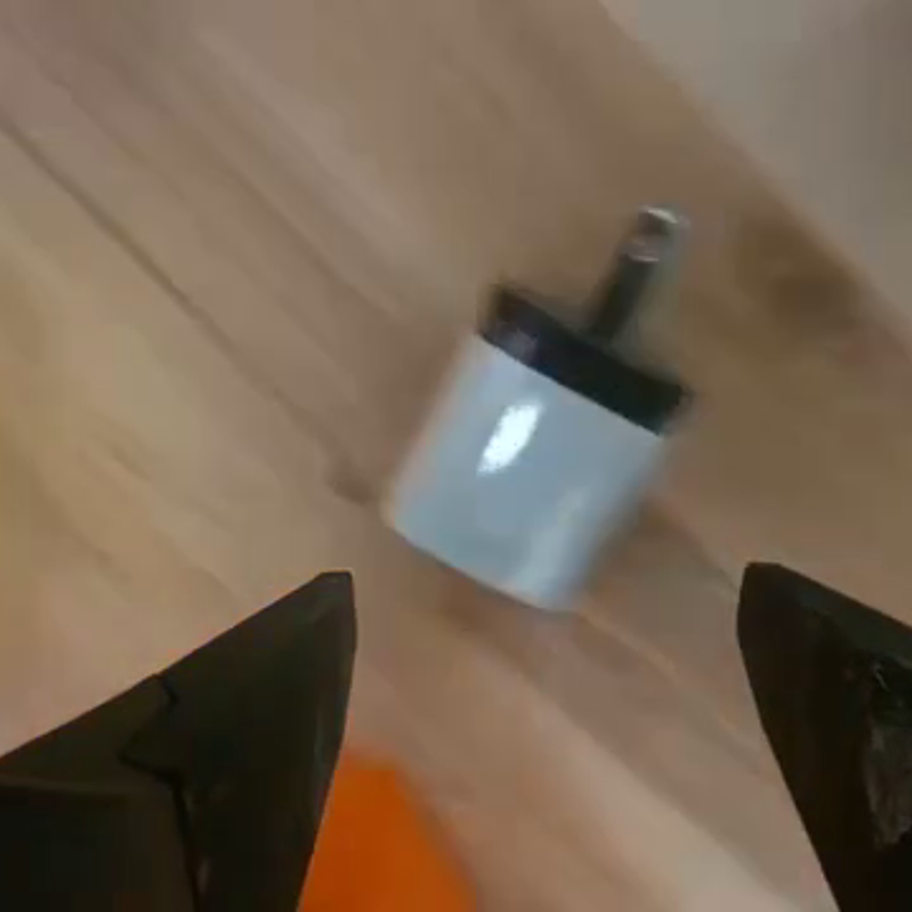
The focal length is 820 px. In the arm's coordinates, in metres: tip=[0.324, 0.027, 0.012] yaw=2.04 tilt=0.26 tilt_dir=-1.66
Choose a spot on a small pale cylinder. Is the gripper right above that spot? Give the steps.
Small pale cylinder: pixel (528, 469)
Where the gripper would land: (557, 606)
Gap right in the image ≈ -0.003 m
Gap up in the image ≈ 0.020 m
Image right, in the arm's axes = (cos(yaw), sin(yaw)) = (cos(2.04), sin(2.04)) = (-0.452, 0.892)
Image up, in the arm's axes = (-sin(yaw), cos(yaw)) = (-0.892, -0.452)
Move = gap right × image right + gap up × image up = -0.003 × (-0.452, 0.892) + 0.020 × (-0.892, -0.452) = (-0.016, -0.012) m
New position = tip + move = (0.324, 0.027) + (-0.016, -0.012) = (0.308, 0.015) m
Distance to move = √((-0.016)² + (-0.012)²) = 0.02000 m
Lined up (within 0.02 m)? 0.02000 ≥ 0.02, so no
